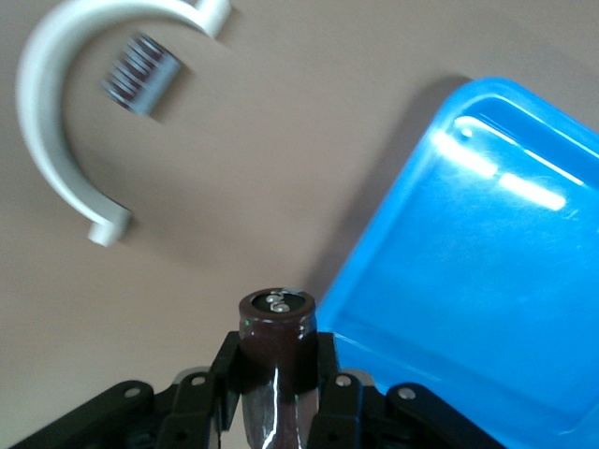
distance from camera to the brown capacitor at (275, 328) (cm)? around 13 cm
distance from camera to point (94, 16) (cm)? around 24 cm
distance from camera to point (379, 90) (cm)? around 27 cm
